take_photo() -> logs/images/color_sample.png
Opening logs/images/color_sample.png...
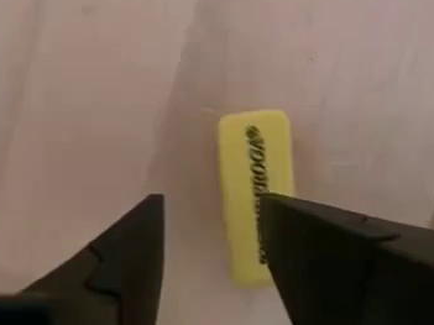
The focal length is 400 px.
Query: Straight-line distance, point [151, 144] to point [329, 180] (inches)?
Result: 2.2 inches
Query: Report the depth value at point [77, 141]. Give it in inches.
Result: 4.8 inches
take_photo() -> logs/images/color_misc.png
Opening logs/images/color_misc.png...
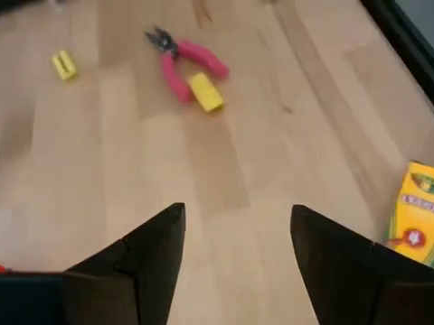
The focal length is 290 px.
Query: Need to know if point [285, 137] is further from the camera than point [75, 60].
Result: no
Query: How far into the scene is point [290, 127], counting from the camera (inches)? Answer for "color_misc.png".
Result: 11.6 inches
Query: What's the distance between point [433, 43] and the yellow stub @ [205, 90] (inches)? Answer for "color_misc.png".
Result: 9.3 inches
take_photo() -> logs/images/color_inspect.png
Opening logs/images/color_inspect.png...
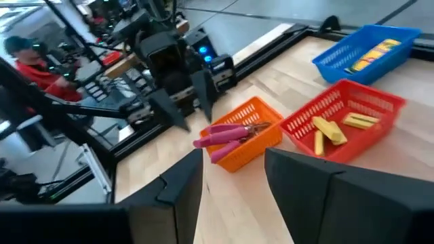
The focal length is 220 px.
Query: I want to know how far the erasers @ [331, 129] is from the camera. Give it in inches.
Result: 14.4 inches
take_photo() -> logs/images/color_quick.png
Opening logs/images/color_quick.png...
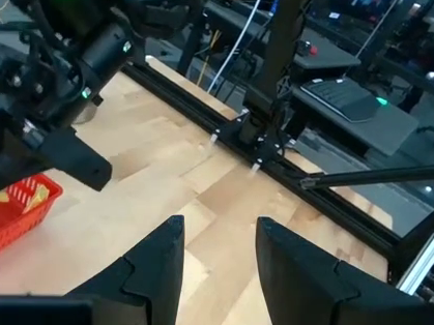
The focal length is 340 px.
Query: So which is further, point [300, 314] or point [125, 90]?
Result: point [125, 90]
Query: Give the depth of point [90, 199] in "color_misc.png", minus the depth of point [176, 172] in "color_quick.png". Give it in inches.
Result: -10.8 inches
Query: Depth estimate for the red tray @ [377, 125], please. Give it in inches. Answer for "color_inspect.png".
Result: 12.4 inches
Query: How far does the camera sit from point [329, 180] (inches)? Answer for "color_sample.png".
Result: 5.1 inches
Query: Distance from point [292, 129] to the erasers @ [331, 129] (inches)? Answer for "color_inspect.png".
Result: 2.5 inches
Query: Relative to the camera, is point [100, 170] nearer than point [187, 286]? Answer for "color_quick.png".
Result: yes
